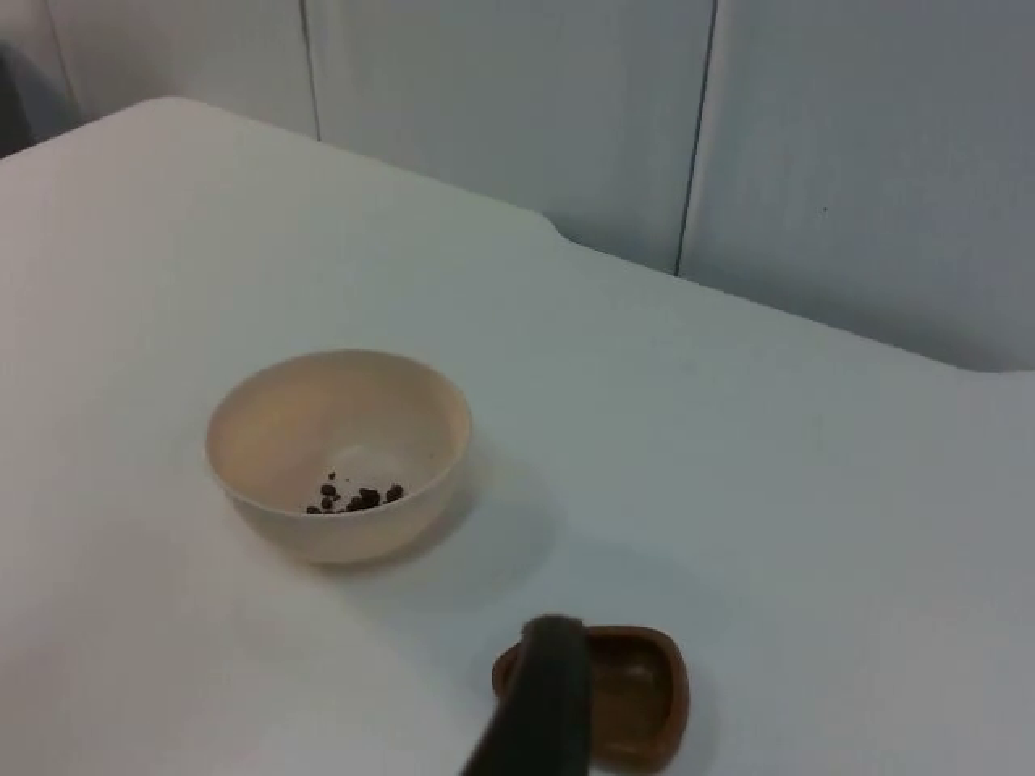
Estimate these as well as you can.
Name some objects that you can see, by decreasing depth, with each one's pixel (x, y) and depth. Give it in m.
1. beige plastic bowl: [367, 417], 0.614 m
2. small dark brown piece: [371, 497], 0.597 m
3. brown bowl: [641, 695], 0.486 m

